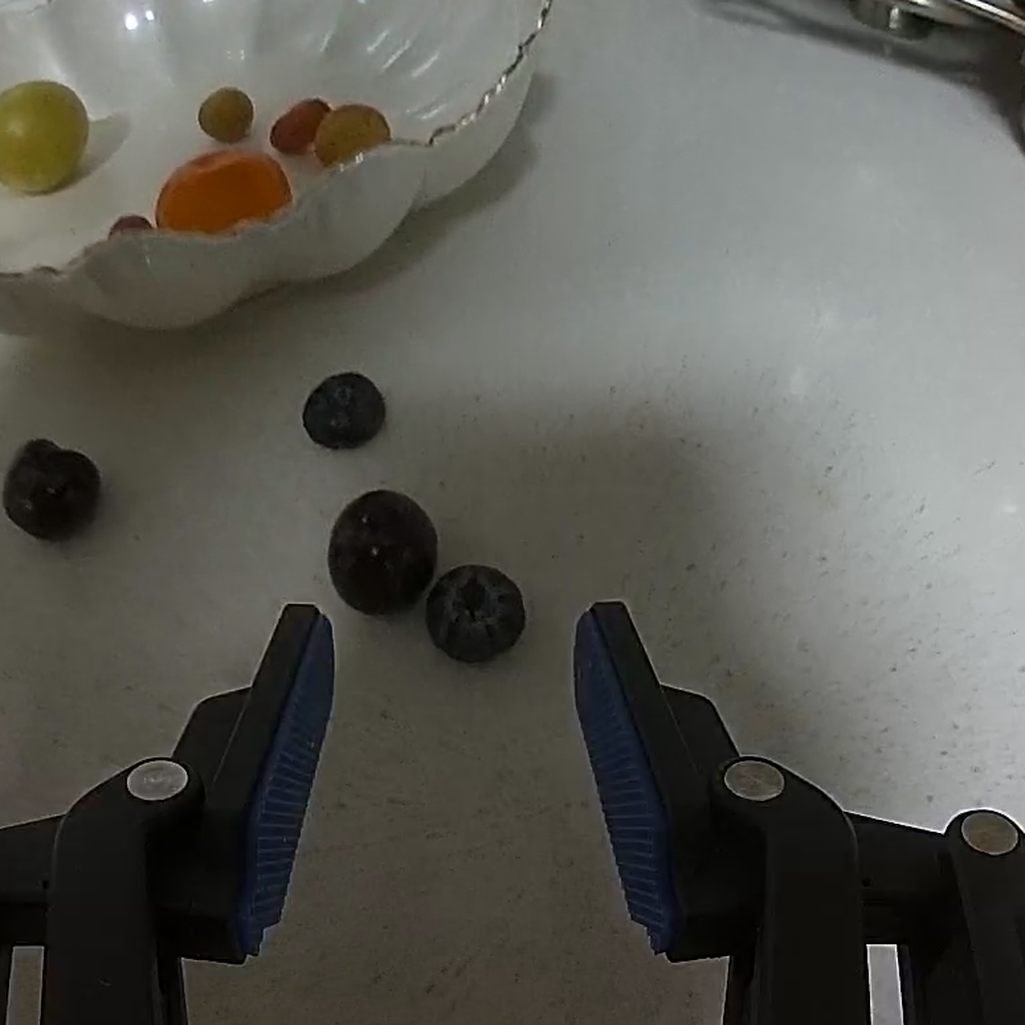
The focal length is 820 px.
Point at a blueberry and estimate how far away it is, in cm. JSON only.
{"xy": [386, 550], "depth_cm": 18.1}
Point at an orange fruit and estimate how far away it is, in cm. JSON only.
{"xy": [216, 191], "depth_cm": 24.3}
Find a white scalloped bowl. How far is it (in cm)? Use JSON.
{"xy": [386, 17], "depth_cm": 34.5}
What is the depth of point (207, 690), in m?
0.181
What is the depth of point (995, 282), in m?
0.257
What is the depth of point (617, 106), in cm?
34.1
